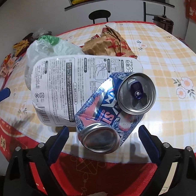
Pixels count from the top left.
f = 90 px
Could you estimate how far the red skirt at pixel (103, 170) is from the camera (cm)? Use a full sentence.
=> The red skirt at pixel (103, 170) lies at roughly 12.1 centimeters from the camera.
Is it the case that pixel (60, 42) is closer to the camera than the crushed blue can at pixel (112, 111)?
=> No.
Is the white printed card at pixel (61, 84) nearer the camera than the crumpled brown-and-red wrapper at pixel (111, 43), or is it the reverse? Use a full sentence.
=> Comparing how far the white printed card at pixel (61, 84) and the crumpled brown-and-red wrapper at pixel (111, 43) are from the camera, the nearer is the white printed card.
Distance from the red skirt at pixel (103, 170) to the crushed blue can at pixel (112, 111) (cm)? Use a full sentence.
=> The crushed blue can at pixel (112, 111) and the red skirt at pixel (103, 170) are 10.4 centimeters apart.
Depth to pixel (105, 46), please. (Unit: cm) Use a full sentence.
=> Pixel (105, 46) has a depth from the camera of 16.3 centimeters.
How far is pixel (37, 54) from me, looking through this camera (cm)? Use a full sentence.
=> The distance from the camera to pixel (37, 54) is 10.4 centimeters.
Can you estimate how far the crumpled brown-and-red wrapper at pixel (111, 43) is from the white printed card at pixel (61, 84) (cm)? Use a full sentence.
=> Taking depth into account, the white printed card at pixel (61, 84) and the crumpled brown-and-red wrapper at pixel (111, 43) are 12.4 centimeters apart.
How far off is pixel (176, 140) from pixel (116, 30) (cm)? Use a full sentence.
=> The Euclidean distance from pixel (116, 30) to pixel (176, 140) measures 33.8 centimeters.
